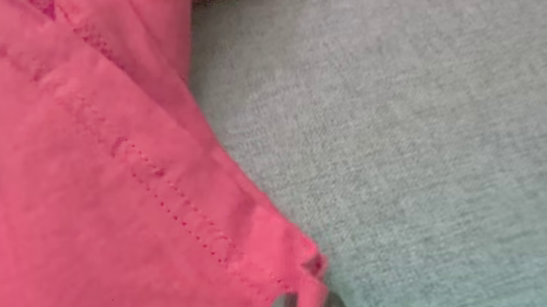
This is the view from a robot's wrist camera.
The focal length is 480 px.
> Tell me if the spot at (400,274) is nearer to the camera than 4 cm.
No
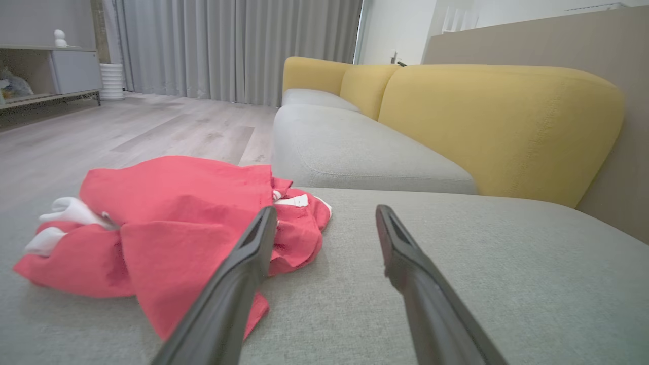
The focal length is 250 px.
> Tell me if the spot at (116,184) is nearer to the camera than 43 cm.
Yes
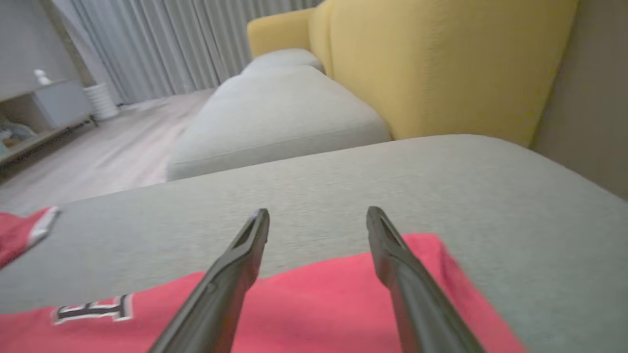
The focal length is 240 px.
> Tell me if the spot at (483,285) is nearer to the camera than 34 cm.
Yes
